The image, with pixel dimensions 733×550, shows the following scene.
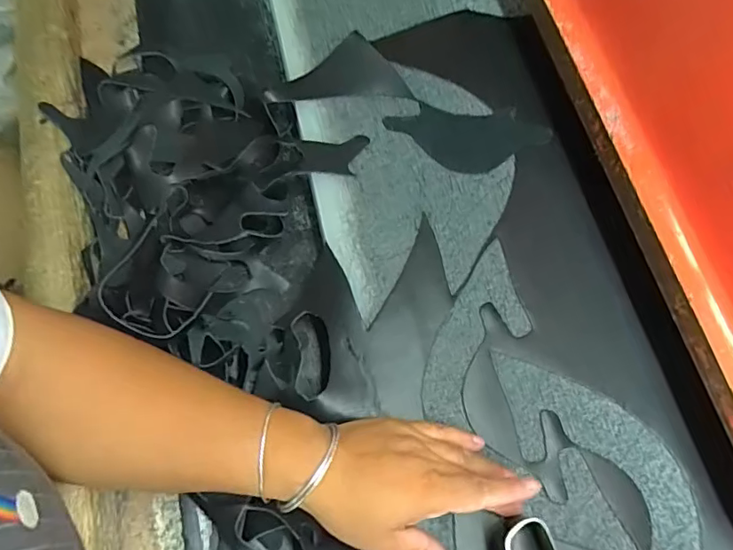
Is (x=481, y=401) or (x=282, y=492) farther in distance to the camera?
(x=481, y=401)

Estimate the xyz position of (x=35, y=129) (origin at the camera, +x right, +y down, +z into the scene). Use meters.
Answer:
(-0.270, -0.118, 0.427)

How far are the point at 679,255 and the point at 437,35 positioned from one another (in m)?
0.314

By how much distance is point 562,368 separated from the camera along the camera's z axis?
0.428 m

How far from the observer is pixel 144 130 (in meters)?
0.440

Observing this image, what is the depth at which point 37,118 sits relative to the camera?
0.428m

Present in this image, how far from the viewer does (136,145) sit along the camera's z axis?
0.447 m

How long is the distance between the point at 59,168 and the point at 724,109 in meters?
0.505

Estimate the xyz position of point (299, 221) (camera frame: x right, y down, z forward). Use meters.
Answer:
(-0.063, -0.050, 0.490)

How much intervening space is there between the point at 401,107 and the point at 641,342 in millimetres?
305

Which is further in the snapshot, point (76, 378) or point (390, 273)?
point (390, 273)

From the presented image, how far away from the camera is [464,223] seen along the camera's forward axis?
469 millimetres

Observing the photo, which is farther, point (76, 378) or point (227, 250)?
point (227, 250)

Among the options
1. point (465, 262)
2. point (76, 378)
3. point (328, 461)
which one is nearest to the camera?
point (76, 378)

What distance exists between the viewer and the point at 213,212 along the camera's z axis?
46.2 cm

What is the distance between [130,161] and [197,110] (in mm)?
86

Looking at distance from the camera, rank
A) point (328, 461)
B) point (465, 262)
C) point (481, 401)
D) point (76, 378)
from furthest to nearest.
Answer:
1. point (465, 262)
2. point (481, 401)
3. point (328, 461)
4. point (76, 378)

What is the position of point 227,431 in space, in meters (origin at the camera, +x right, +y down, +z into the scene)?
(-0.088, 0.099, 0.332)

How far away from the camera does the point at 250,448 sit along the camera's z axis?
0.332m

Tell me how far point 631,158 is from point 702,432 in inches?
12.73

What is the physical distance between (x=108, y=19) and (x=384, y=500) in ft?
1.721

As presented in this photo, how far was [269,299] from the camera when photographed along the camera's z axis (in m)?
0.464

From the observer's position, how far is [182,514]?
38.0cm
